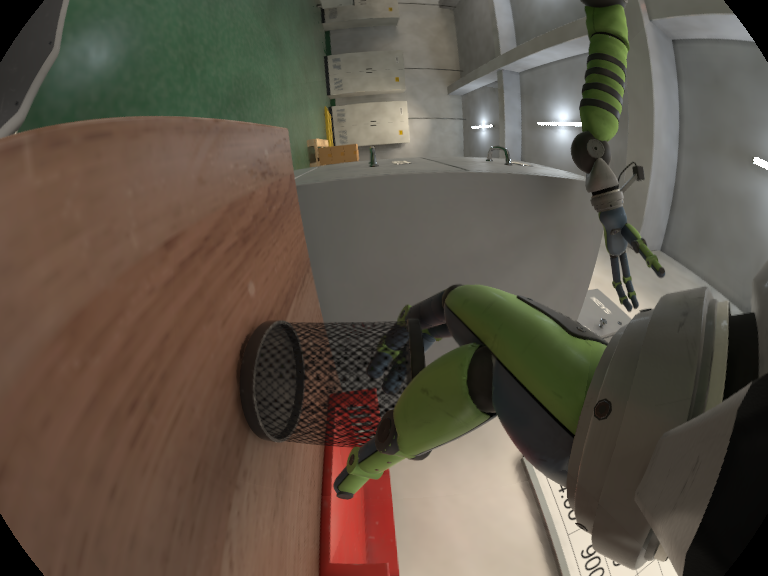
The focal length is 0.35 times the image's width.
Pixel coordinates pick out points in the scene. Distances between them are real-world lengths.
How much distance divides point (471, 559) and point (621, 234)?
709mm

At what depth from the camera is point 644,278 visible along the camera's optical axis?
119.7 centimetres

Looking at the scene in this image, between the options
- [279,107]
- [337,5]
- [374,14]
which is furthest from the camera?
[374,14]

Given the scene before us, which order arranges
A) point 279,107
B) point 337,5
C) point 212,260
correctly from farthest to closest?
point 337,5
point 279,107
point 212,260

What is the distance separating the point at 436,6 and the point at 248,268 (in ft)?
28.744

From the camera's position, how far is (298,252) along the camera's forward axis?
10.80 inches

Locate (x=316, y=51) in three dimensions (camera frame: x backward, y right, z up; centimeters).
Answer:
(-374.7, -134.0, 469.6)

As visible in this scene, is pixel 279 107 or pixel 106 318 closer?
pixel 106 318

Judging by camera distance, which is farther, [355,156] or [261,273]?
[355,156]

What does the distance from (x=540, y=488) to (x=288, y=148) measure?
80.8cm

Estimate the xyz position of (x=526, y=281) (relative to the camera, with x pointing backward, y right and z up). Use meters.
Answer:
(-0.499, 0.293, 0.013)

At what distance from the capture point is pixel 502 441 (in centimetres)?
59.1

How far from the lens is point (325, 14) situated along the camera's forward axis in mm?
3969

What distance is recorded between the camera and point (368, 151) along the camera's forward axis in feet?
21.180

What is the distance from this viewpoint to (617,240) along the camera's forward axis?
0.348 metres

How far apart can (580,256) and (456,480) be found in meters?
0.595

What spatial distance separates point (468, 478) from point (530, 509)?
0.183m

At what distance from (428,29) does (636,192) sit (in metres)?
6.940

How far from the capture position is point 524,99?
325.7 cm

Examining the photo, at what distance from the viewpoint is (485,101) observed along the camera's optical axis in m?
4.587

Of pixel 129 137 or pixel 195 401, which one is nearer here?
pixel 129 137

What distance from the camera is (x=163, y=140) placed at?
0.231ft

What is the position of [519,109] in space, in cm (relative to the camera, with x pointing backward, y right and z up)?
(-344.6, 230.1, 303.1)
